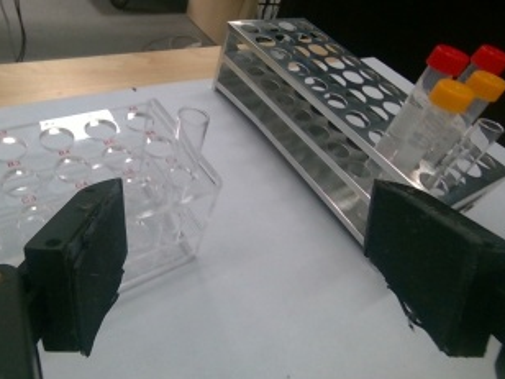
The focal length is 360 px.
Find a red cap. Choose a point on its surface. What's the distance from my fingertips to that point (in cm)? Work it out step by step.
Where the fingertips would meet: at (241, 203), depth ≈ 11.2 cm
Red cap: at (448, 59), depth ≈ 21.8 cm
Forward = object depth - fingertip depth = 21.8 - 11.2 = 10.6 cm
Right of the fingertips ≈ 13.8 cm
Down from the fingertips ≈ -8.7 cm
Total distance = √(forward² + right² + down²) = √(10.6² + 13.8² + (-8.7)²) = 19.5 cm
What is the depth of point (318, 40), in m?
0.35
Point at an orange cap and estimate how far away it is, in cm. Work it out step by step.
Position in the image: (451, 95)
Edges: (434, 87), (468, 104)
Size in pixels = √((468 - 434)² + (104 - 87)²) = 38 px
Actual size ≈ 2.0 cm
Depth = focal length × actual size / size in pixels = 360 × 2.0 / 38 = 18.9 cm
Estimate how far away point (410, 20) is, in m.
1.03
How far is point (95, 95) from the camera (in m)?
0.34
